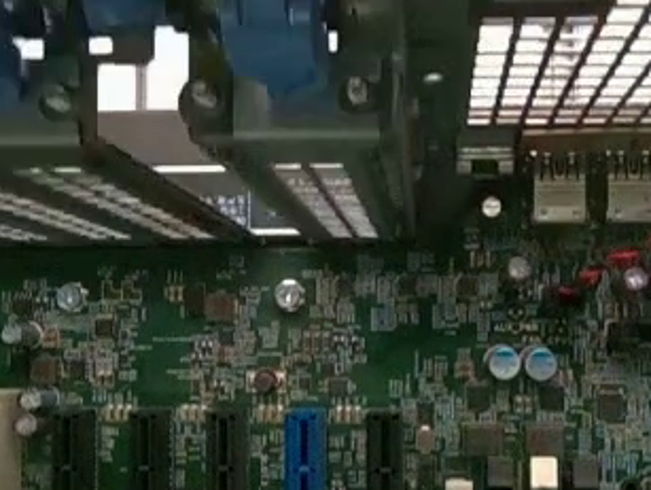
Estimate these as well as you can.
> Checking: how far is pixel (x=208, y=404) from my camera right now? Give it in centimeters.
~22.0 cm.
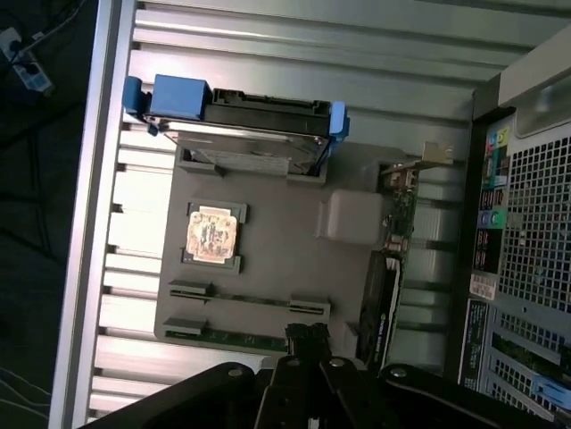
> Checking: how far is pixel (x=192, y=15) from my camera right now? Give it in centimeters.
~34.0 cm.
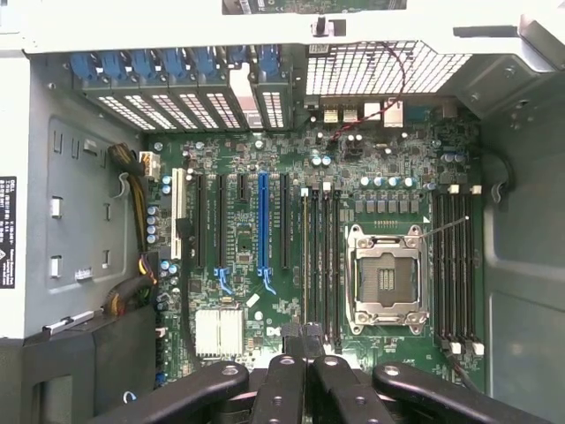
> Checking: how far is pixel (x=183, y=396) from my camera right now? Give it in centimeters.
~8.6 cm.
